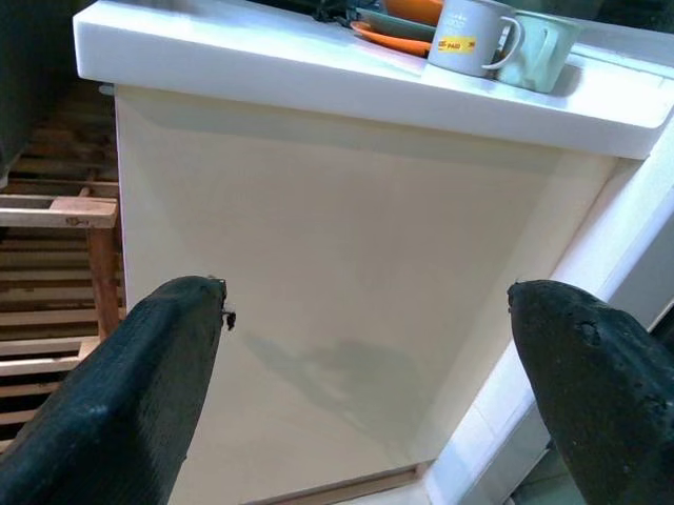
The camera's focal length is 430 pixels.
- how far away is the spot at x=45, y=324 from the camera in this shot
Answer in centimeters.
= 53.6
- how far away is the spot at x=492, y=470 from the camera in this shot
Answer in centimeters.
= 77.0
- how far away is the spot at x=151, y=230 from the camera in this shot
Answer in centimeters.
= 36.8
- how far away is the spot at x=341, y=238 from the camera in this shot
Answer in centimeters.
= 43.6
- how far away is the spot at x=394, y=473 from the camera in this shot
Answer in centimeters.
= 89.0
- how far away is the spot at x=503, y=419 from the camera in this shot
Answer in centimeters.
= 69.7
